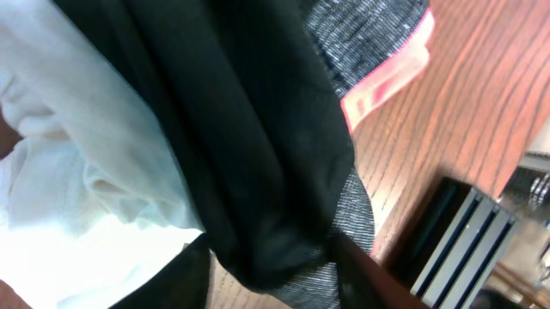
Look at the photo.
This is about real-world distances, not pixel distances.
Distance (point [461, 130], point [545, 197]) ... 1.608 m
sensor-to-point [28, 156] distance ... 0.102 m
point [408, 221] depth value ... 0.180 m
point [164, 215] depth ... 0.093 m
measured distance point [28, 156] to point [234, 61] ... 0.088 m
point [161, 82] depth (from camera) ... 0.074 m
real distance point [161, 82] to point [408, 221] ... 0.170 m
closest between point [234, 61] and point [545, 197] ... point [234, 61]
